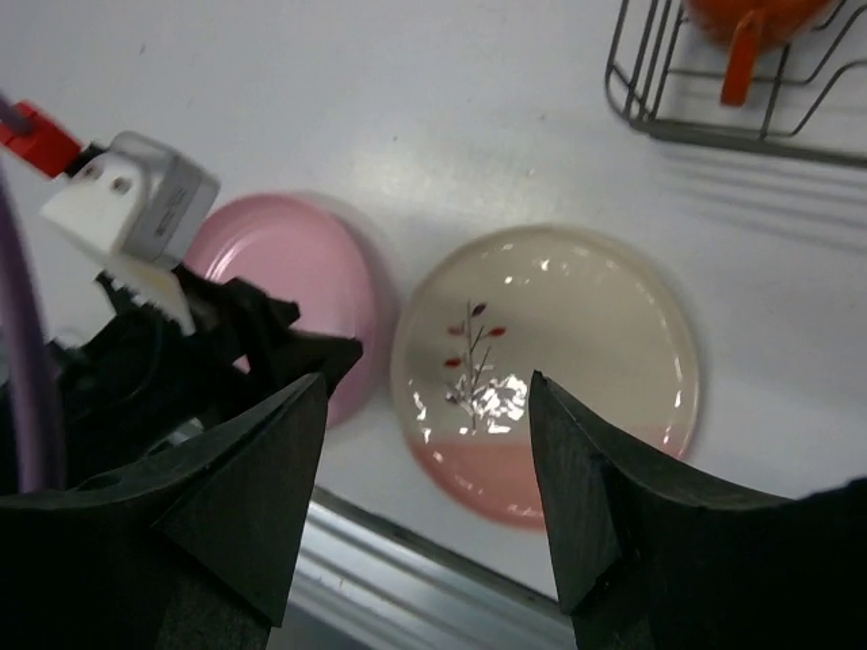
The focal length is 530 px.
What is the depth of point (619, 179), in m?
0.35
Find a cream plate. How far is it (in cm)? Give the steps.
Pixel: (568, 340)
Endpoints: (405, 438), (677, 297)
Size in pixels = √((677 − 405)² + (438 − 297)²) = 306 px
Actual size ≈ 21.5 cm
Depth = focal length × actual size ÷ size in pixels = 530 × 21.5 ÷ 306 = 37.2 cm
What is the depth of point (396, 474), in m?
0.41
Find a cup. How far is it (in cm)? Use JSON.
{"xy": [745, 41], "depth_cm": 27.0}
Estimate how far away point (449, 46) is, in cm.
39.2
